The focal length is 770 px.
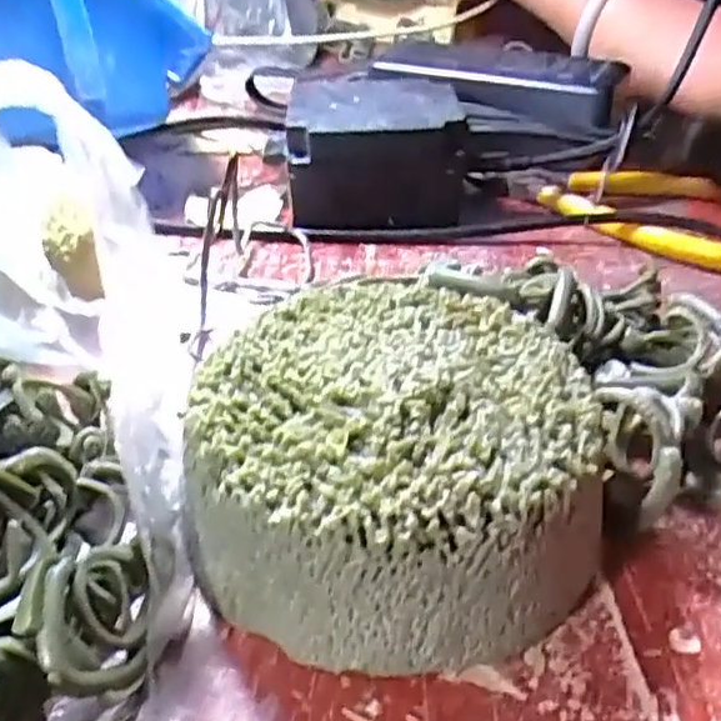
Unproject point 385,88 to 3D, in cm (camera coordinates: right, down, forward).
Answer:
(1.2, -13.2, 37.7)

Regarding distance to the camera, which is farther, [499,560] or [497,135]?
[497,135]

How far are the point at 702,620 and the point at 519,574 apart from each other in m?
0.053

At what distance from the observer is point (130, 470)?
0.588 ft

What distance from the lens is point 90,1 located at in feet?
1.074

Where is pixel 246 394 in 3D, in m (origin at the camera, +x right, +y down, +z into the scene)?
(-0.028, 0.008, 0.191)

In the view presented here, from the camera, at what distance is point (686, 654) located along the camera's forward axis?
17.8 centimetres

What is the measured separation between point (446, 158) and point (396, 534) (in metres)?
0.220

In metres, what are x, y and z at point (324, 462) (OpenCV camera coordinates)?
(-0.008, 0.022, 0.168)

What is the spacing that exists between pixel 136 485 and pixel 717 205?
322 mm

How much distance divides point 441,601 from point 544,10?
1.566 feet

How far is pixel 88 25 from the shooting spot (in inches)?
12.90

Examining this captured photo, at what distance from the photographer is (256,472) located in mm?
167

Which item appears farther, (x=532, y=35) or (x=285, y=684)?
(x=532, y=35)

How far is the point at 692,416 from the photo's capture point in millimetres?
201

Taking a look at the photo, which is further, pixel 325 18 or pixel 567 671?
pixel 325 18

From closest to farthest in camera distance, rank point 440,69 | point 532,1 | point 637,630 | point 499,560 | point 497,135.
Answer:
point 499,560 < point 637,630 < point 497,135 < point 440,69 < point 532,1

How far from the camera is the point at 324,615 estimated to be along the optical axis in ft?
0.548

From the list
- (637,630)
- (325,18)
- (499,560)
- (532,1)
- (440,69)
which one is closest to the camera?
(499,560)

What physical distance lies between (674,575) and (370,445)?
3.47 inches

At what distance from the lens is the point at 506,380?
0.193 m

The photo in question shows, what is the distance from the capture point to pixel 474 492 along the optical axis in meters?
0.160

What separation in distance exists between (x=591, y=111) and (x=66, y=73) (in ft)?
0.786
